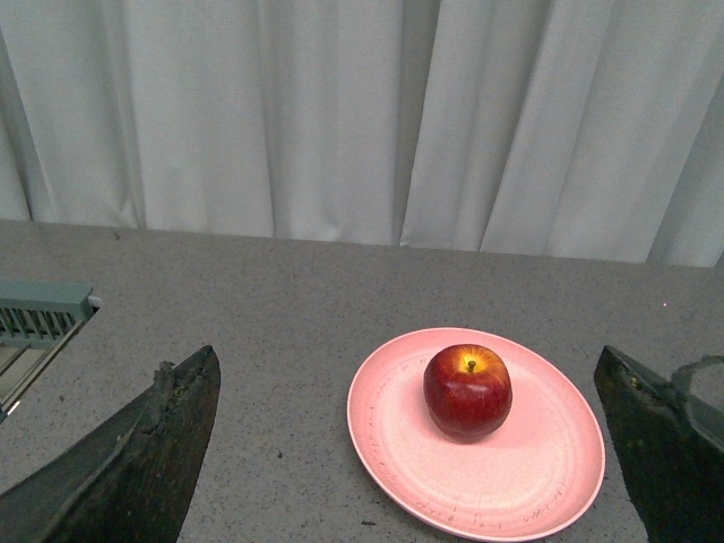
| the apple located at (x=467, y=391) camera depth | 0.37 m |
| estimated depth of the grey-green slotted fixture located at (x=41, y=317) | 0.58 m |
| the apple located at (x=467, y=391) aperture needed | 0.07 m |
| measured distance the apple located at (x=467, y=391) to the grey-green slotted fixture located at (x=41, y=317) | 0.54 m |
